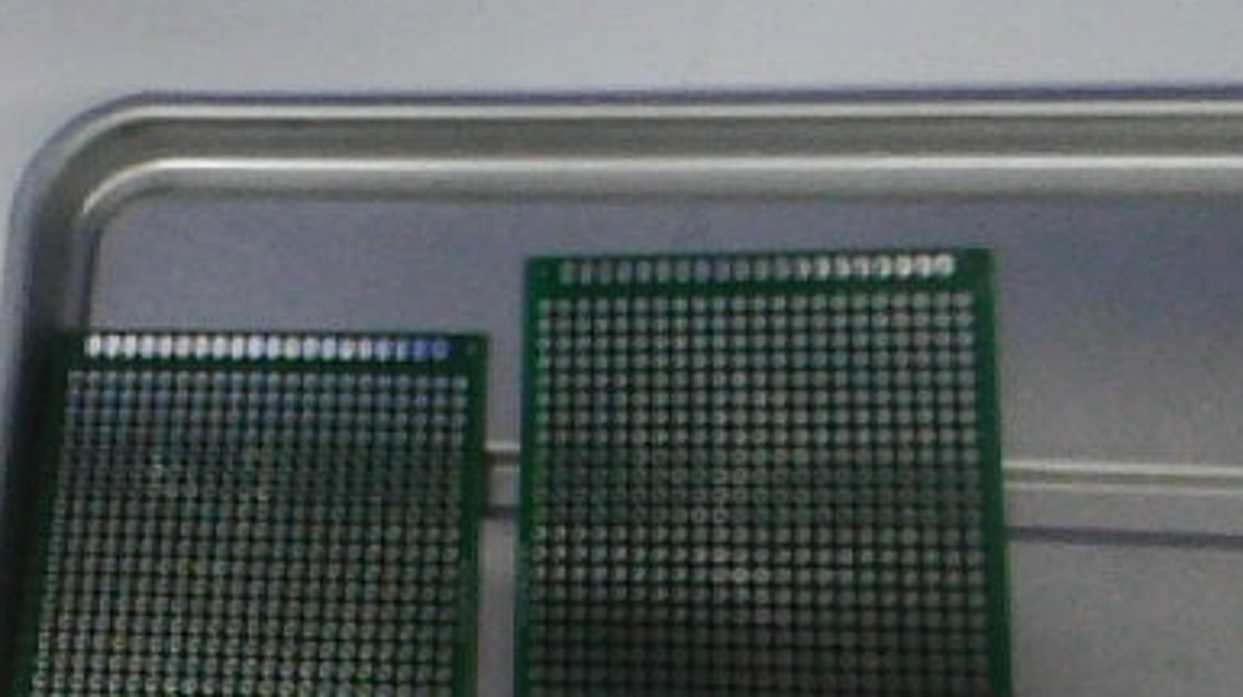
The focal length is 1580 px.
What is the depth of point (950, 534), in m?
0.20
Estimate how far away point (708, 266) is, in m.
0.21
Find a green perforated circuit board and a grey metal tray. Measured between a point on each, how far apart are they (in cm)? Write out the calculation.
Green perforated circuit board: pixel (763, 495), depth ~ 20.1 cm
Grey metal tray: pixel (1238, 275), depth ~ 20.0 cm
Difference across the image ~ 6.5 cm
Depth difference = 20.1 - 20.0 = 0.1 cm
Straight-line distance = sqrt(difference across the image**2 + depth difference**2) = sqrt(6.5**2 + 0.1**2) = 6.5 cm
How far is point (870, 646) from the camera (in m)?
0.19
